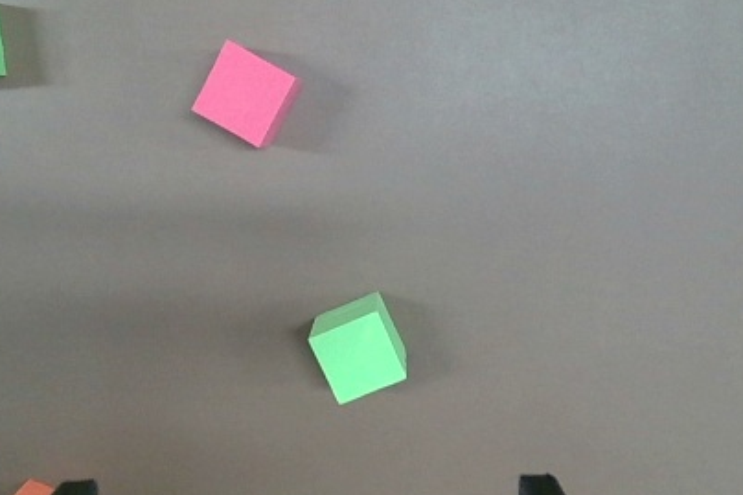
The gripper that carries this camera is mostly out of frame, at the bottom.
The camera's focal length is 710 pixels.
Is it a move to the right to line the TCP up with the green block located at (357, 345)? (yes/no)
yes
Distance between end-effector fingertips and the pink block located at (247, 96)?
41.4 cm
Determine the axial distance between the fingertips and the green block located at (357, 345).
37.9 cm
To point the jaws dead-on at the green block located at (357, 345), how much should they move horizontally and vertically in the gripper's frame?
1.3 cm right / 7.5 cm down
